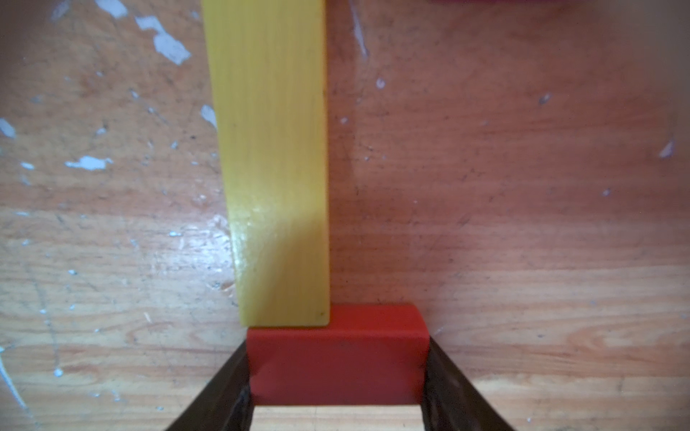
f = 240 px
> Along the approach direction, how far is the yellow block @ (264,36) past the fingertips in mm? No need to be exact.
7mm
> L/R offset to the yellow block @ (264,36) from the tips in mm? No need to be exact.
18mm left
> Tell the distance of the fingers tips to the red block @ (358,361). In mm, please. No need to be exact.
17mm
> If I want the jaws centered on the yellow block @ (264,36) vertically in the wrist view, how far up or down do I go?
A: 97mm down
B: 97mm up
B
